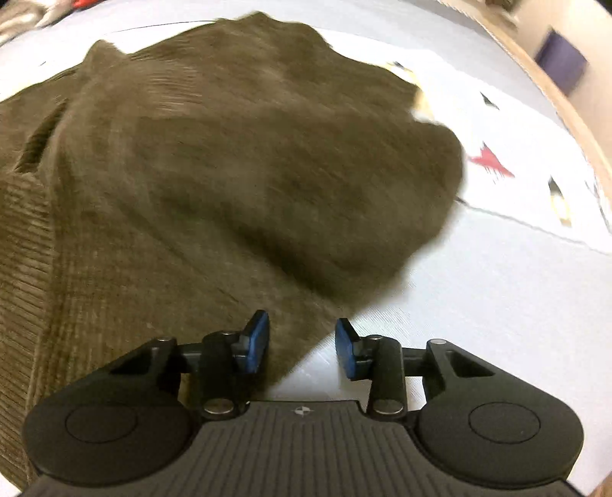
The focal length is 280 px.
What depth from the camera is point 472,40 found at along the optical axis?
0.516 meters

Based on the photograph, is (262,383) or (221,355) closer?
(221,355)

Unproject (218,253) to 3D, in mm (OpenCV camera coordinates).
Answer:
(-49, -1, 160)

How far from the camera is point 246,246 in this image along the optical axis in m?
0.161

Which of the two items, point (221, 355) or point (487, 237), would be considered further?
point (487, 237)

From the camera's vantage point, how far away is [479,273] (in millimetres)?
202

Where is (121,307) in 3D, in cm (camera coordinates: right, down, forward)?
(-10.4, 2.9, 14.0)

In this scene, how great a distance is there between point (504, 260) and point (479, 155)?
0.428ft

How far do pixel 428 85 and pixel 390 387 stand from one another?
1.277 feet

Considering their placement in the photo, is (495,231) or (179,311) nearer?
(179,311)

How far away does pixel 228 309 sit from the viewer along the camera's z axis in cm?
14.9

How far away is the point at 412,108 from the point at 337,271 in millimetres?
221

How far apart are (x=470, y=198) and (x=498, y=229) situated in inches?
1.61

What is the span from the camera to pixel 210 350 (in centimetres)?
8.5

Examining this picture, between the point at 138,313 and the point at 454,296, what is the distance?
0.687 feet

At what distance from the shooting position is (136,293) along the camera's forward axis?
0.145m

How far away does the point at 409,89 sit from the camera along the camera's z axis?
0.273m

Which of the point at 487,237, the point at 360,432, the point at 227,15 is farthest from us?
the point at 227,15

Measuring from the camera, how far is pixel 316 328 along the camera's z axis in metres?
0.162

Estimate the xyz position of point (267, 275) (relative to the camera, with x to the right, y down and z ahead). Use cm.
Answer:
(-2.1, 1.1, 16.2)

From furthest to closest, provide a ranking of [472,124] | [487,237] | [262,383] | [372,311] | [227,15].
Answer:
[227,15]
[472,124]
[487,237]
[372,311]
[262,383]

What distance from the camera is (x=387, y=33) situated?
0.378m

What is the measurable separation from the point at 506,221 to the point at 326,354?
0.729ft
